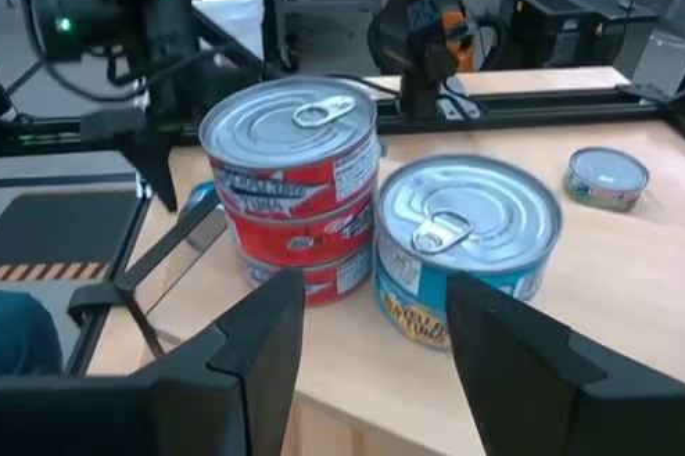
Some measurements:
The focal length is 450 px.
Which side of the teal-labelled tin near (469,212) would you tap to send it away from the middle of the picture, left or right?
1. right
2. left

2.

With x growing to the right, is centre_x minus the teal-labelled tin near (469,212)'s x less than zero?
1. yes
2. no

1.

